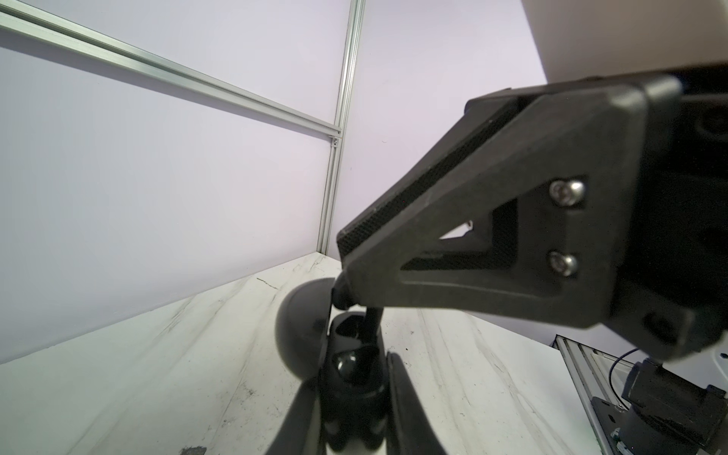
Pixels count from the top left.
For a straight-on approach to the black earbud at (372, 320), what lateral and vertical repositioning does the gripper need first? In meters, please. A rough figure will do.
=> 0.01m right, 0.02m up
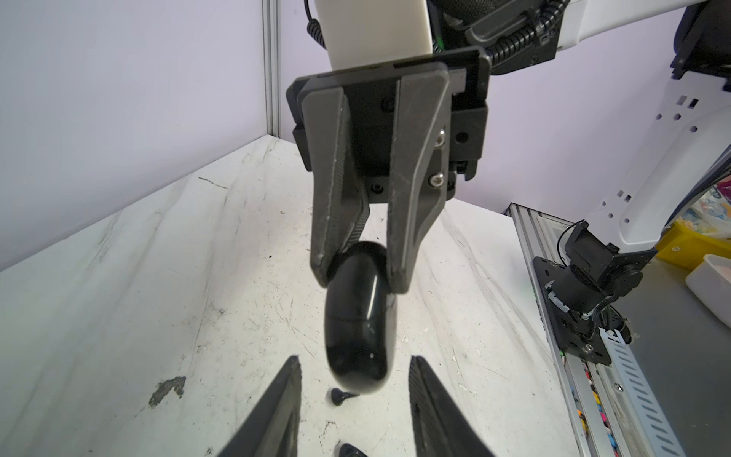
For a straight-on approach to the black case at (358, 329), what lateral and vertical repositioning does the gripper need first?
(A) 0.00m left, 0.03m up
(B) 0.00m left, 0.03m down
=> (A) 0.00m left, 0.03m up
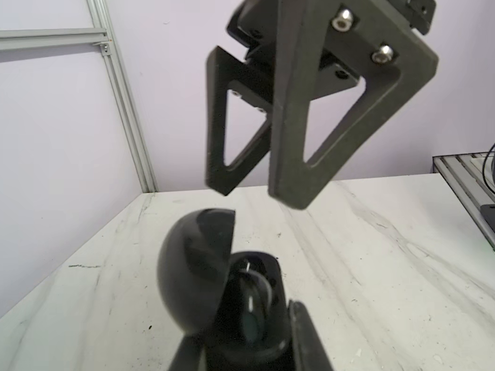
For a straight-on approach to the glossy black charging case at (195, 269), what lateral and vertical repositioning does the gripper need first?
(A) 0.02m left, 0.02m down
(B) 0.02m left, 0.02m up
=> (B) 0.02m left, 0.02m up
